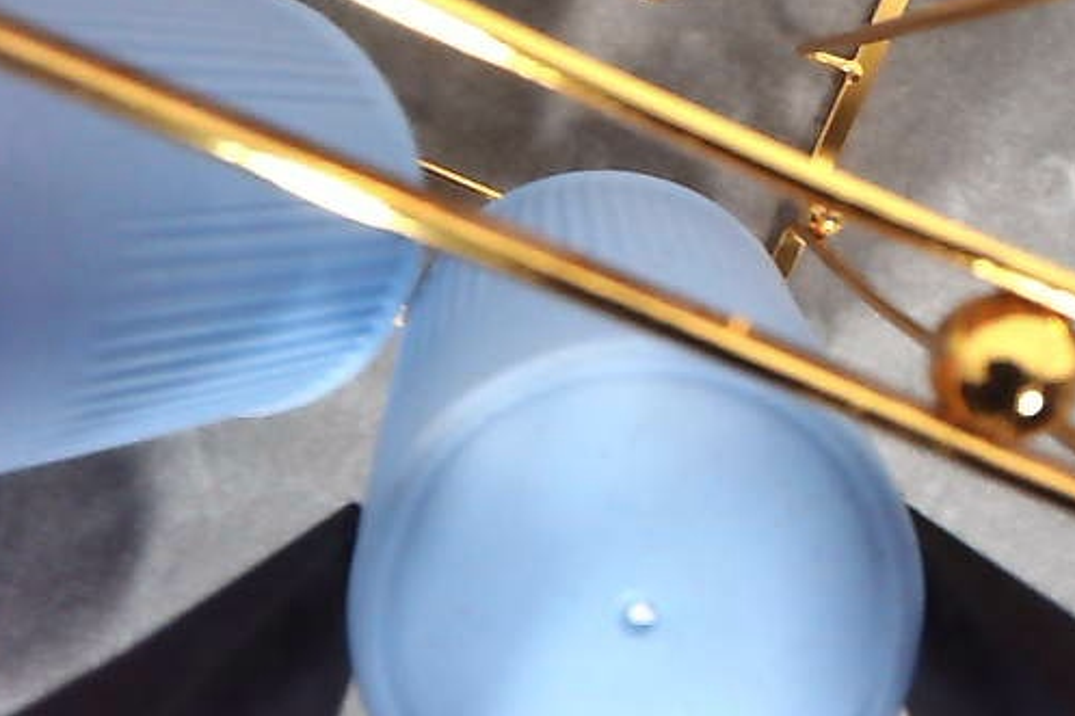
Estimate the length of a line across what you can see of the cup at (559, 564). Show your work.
True size ≈ 5.4 cm
Edge pixels: (364, 519), (916, 647)
Size in the image = √((916 - 364)² + (647 - 519)²) = 567 px
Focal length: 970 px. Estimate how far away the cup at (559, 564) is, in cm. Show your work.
Depth = focal length × true size / size in the image = 970 × 5.4 / 567 = 9.2 cm
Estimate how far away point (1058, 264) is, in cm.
22.4
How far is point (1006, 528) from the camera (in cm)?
24.5
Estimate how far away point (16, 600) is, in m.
0.25
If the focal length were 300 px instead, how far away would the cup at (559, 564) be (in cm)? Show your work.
Depth = focal length × true size / size in the image = 300 × 5.4 / 567 = 2.9 cm
